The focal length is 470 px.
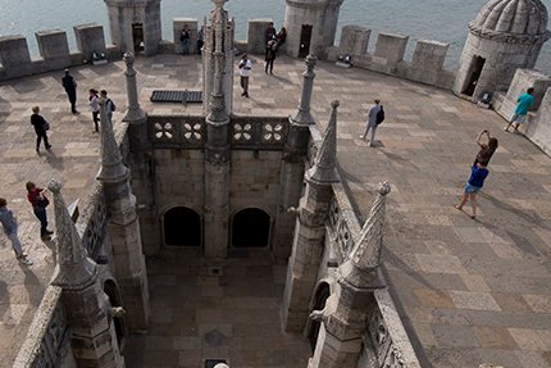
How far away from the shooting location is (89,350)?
30.3ft

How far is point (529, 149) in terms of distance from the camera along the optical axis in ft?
55.5

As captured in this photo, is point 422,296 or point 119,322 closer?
point 422,296

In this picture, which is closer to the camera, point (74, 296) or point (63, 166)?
point (74, 296)

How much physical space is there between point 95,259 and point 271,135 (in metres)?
6.71

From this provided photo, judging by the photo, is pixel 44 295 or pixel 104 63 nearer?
pixel 44 295

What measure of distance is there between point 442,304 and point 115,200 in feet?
26.2

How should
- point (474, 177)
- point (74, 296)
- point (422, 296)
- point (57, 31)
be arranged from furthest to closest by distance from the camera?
1. point (57, 31)
2. point (474, 177)
3. point (422, 296)
4. point (74, 296)

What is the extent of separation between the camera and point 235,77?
20618 mm

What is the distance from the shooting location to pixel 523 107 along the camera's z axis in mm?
17092

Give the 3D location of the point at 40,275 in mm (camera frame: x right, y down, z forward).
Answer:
(-5221, 2012, 9810)

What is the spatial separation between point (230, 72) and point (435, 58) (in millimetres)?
10817

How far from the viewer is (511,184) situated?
14.9 metres

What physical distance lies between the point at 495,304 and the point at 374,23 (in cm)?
5183

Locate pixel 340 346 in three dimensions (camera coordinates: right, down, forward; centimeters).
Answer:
(127, 337, 989)

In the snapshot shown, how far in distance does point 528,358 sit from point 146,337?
1009cm

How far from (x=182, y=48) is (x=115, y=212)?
512 inches

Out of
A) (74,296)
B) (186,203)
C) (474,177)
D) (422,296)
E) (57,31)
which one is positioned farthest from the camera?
(57,31)

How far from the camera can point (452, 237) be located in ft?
40.3

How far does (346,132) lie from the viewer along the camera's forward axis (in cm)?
1683

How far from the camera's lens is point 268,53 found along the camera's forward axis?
808 inches

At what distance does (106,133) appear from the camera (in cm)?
1074

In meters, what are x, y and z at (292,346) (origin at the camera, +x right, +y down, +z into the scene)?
(0.45, 5.00, 14.51)
